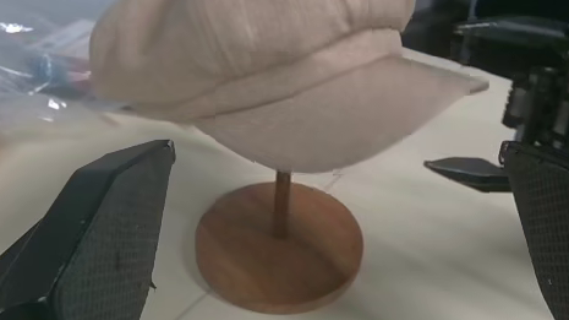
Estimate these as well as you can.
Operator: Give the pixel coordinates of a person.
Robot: This photo doesn't show any person.
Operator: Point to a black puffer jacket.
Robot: I don't see any black puffer jacket in this image.
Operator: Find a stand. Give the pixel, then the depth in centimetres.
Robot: (x=277, y=247), 37.8 centimetres
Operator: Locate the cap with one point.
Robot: (x=269, y=31)
